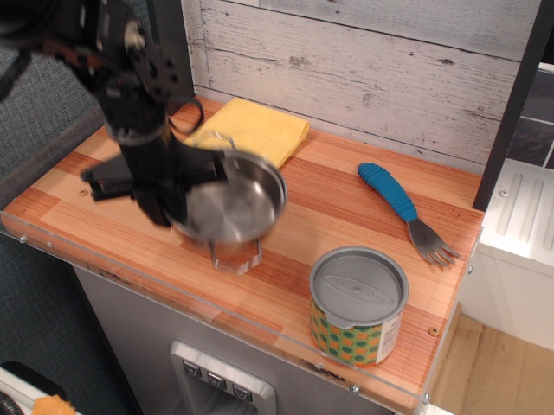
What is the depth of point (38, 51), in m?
0.26
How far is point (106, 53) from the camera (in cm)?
26.7
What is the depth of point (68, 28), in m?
0.24
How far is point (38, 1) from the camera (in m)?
0.21
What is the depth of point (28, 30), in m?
0.21
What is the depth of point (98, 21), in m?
0.26
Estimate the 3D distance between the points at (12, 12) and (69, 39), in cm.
3.9
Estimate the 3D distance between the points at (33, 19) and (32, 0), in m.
0.008
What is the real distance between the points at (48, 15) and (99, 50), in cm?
4.8
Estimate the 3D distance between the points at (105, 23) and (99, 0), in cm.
1.1
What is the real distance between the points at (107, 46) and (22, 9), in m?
0.06
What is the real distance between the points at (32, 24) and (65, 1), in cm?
1.6
